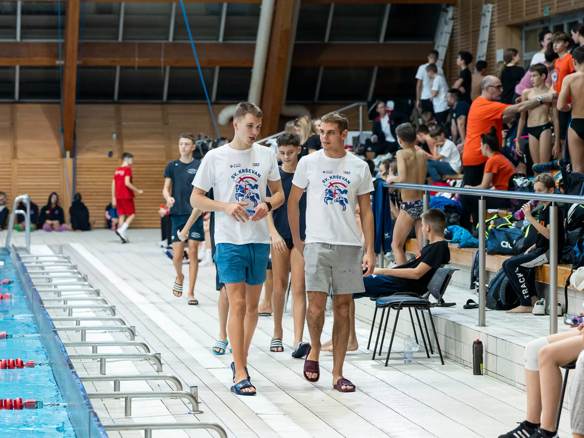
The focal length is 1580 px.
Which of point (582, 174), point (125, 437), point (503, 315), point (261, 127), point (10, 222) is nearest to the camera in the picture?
point (125, 437)

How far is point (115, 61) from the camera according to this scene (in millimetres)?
33498

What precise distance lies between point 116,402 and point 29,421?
612mm

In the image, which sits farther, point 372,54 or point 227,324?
point 372,54

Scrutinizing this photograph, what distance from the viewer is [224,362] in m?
11.2

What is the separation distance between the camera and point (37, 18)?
33.7 metres

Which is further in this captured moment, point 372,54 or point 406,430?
point 372,54

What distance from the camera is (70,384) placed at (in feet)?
29.4

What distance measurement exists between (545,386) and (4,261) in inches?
689

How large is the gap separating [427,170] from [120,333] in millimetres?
5577

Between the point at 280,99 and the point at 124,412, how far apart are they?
23417mm

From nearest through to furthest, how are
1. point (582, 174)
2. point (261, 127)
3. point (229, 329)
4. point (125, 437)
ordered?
point (125, 437), point (229, 329), point (582, 174), point (261, 127)

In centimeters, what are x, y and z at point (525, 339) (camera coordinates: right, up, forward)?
(147, -76, 995)

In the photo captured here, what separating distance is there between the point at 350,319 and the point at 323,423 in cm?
344

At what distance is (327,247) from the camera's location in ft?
32.2

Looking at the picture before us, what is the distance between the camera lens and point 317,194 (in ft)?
32.2

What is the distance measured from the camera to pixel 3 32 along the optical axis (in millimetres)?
34316

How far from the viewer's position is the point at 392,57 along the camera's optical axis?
34.6m

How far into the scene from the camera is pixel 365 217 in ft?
32.4

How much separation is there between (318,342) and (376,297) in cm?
176

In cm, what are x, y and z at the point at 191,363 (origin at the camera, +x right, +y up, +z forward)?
(-71, -102, 1112)

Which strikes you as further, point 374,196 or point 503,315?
point 374,196

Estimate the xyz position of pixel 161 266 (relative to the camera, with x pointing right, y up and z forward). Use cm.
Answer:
(-185, -67, 2229)
